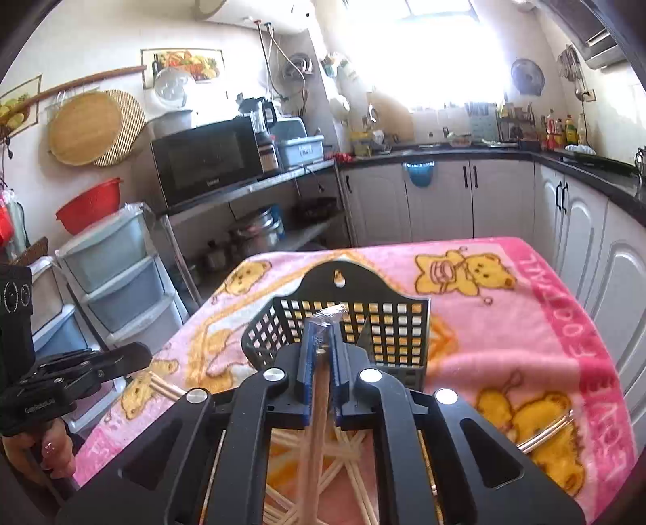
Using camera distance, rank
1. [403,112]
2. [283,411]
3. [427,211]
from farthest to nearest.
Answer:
[403,112] → [427,211] → [283,411]

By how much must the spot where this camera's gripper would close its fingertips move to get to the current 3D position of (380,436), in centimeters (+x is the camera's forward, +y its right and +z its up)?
(-7.5, 1.5, -1.0)

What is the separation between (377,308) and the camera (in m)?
0.239

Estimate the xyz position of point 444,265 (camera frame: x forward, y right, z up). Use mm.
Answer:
(475, 259, -1)

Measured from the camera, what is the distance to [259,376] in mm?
77

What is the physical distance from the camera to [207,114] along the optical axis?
1.110 metres

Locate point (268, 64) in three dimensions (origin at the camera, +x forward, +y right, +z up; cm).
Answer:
(131.7, -37.8, 145.0)

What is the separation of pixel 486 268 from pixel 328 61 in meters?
1.967

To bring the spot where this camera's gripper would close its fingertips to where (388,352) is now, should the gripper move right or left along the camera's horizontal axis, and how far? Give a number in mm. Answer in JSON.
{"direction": "right", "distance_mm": 74}

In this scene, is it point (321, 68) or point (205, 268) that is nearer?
point (205, 268)

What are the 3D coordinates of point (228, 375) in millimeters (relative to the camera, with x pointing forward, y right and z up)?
(340, -143, -171)

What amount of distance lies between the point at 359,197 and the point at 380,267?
1163 mm

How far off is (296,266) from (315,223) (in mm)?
884

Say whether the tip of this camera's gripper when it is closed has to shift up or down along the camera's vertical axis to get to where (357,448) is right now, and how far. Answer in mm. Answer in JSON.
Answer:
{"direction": "down", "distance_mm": 149}

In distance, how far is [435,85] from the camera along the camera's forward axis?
1423mm

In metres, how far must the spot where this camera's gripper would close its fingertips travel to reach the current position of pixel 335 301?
0.126

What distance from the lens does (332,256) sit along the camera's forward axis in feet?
2.132

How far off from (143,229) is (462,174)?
1.537 m

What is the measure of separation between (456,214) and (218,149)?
4.256 feet

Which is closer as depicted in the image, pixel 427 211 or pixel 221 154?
pixel 221 154

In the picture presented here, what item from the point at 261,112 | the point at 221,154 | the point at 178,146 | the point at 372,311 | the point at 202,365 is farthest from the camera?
the point at 261,112

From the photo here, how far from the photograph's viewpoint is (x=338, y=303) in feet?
0.832

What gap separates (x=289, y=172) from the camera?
1171mm

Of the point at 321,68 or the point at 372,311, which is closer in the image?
the point at 372,311

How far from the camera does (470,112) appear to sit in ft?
4.362

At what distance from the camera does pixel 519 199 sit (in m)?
1.029

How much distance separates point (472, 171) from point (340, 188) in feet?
2.814
